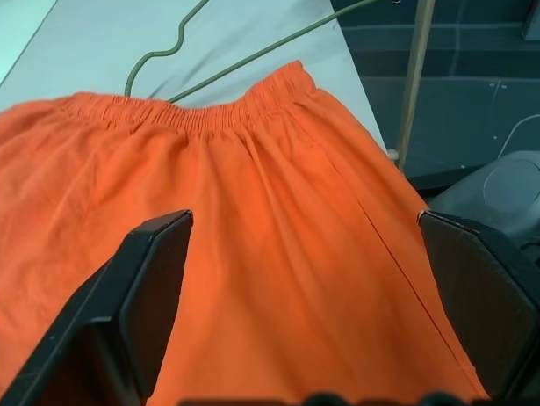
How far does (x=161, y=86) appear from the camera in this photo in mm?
328

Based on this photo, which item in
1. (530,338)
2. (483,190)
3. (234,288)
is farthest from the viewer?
(483,190)

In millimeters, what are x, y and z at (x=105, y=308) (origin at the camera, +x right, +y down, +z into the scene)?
(-29, 19, 61)

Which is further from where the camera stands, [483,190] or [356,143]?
[483,190]

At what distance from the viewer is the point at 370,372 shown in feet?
0.488

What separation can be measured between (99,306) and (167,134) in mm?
206

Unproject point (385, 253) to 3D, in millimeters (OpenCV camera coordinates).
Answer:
(58, 25, 173)

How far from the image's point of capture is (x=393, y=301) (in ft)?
0.529

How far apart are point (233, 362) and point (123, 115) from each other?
0.207 meters

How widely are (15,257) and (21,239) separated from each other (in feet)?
0.039

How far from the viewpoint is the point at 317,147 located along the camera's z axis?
215 mm

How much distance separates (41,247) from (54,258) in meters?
0.015

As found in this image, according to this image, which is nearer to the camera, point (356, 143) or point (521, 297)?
point (521, 297)

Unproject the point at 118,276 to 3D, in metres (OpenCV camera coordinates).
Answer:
(-0.030, 0.014, 0.068)

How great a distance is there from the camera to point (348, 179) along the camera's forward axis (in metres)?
0.197

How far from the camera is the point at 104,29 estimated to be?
1.409 ft

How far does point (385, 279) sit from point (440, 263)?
3.03 inches

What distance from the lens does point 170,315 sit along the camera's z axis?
0.085 meters

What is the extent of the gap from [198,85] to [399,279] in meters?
0.240

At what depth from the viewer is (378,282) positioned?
0.167 m

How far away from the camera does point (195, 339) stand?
0.528 ft

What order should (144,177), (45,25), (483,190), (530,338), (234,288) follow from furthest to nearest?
(45,25) → (483,190) → (144,177) → (234,288) → (530,338)

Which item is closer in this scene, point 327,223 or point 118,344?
point 118,344
